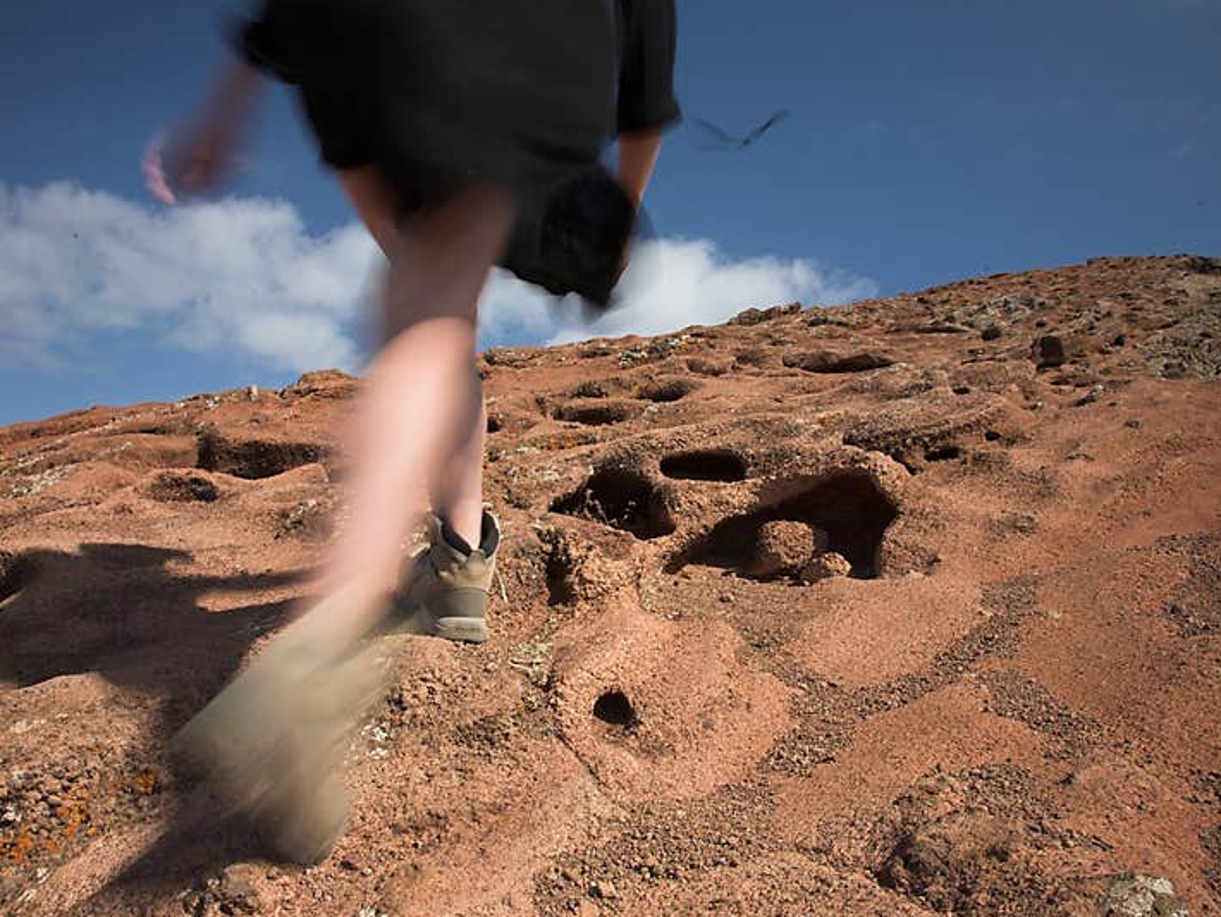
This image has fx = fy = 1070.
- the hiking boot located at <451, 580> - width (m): 0.10
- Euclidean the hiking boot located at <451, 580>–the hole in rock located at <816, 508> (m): 0.97
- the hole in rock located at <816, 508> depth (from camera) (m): 1.94
